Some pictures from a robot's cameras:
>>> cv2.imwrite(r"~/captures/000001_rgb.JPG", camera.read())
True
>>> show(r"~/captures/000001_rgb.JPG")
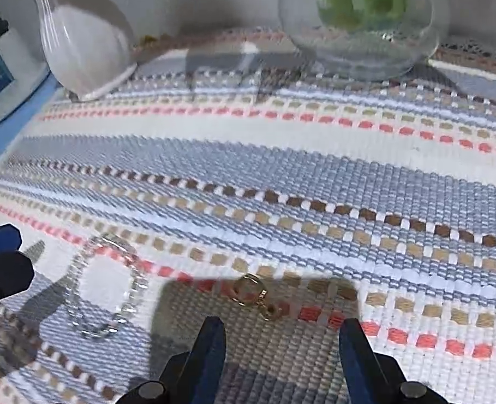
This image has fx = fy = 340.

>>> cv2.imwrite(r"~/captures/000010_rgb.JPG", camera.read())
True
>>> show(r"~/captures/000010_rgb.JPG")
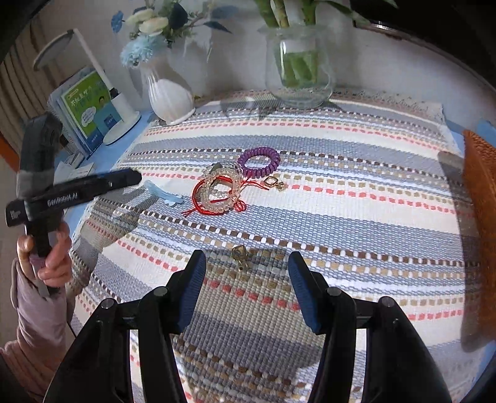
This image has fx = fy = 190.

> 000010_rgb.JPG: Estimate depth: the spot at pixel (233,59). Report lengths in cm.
Around 33.5 centimeters.
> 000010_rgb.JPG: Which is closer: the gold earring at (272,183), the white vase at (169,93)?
The gold earring.
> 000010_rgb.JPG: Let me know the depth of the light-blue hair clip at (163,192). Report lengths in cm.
Around 25.5 centimeters.
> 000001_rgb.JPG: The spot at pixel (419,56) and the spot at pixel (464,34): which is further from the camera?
The spot at pixel (464,34).
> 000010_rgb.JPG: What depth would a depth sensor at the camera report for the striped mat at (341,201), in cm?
Around 18.6 centimeters.
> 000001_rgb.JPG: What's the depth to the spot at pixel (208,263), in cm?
Around 16.4 centimeters.
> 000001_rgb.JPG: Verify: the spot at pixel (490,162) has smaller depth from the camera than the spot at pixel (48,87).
Yes.
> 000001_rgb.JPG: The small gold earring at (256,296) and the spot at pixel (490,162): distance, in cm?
Around 15.4 centimeters.
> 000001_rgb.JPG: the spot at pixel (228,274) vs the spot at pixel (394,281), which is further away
The spot at pixel (228,274).
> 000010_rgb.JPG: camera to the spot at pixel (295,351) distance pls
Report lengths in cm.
Around 12.0 centimeters.
